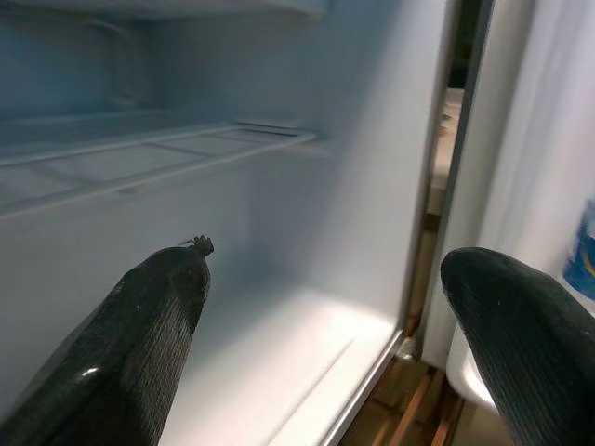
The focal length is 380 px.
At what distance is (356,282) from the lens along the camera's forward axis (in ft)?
1.289

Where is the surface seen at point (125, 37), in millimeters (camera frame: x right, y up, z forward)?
(-196, 207, 419)

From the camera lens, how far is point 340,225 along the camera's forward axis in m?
0.384

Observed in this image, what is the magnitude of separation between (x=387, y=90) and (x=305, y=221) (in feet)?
0.522

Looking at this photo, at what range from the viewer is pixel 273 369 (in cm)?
32.9

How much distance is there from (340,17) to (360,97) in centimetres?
6.6

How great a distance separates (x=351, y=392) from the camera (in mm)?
315

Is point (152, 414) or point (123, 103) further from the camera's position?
point (123, 103)

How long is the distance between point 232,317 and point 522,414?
340mm

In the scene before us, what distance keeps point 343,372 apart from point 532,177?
0.214m

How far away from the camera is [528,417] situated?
69 mm

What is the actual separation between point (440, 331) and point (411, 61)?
0.782ft

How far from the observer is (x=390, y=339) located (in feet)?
1.224

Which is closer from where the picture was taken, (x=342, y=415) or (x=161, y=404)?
(x=161, y=404)

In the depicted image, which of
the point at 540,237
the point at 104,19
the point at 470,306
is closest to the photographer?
the point at 470,306

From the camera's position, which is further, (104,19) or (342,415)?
(104,19)

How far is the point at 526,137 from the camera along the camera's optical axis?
0.829 ft

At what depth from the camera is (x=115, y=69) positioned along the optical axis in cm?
42.6

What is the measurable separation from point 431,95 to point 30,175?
291 mm

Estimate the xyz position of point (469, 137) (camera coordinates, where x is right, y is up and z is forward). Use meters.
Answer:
(0.121, 0.062, 0.272)

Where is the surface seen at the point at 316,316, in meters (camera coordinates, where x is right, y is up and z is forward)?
(0.015, -0.095, 0.387)

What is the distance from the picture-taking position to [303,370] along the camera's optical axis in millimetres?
328

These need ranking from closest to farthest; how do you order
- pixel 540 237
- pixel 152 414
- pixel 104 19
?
1. pixel 152 414
2. pixel 540 237
3. pixel 104 19
